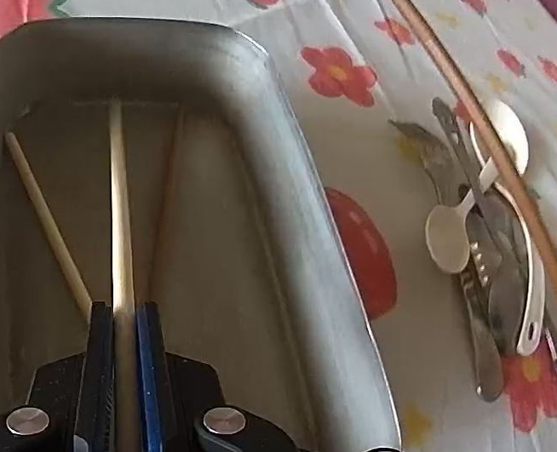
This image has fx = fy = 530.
The point at (401, 393) is at a depth of 22.7 centimeters.
In this image, the depth of the point at (96, 25) is roughly 20.8 centimeters.
The distance from the camera to the point at (306, 427) comes out to 20.3 centimeters.
The estimated depth of the point at (12, 388) from the camera is 16.5 centimeters.
